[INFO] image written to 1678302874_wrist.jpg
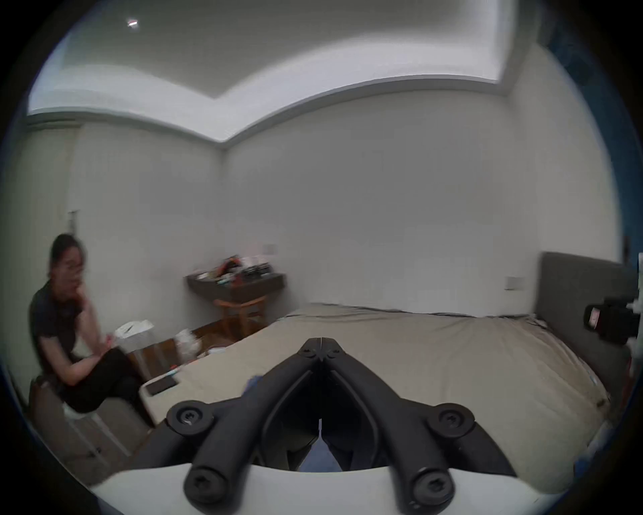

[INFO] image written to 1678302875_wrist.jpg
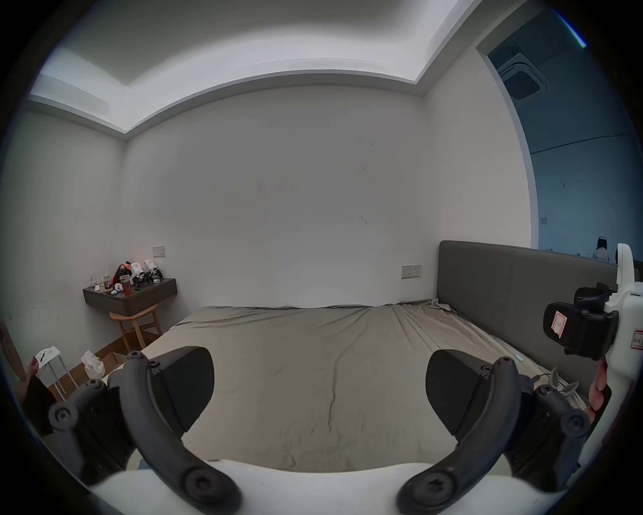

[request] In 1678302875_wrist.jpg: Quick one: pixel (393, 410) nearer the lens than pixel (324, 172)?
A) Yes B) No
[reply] A
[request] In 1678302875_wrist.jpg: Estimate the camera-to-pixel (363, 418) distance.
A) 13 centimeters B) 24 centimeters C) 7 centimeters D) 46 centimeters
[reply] D
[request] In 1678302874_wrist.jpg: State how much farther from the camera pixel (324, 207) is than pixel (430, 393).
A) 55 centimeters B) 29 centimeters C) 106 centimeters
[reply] C
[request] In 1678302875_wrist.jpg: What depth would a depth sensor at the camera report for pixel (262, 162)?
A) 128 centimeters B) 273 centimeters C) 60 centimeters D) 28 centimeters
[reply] A
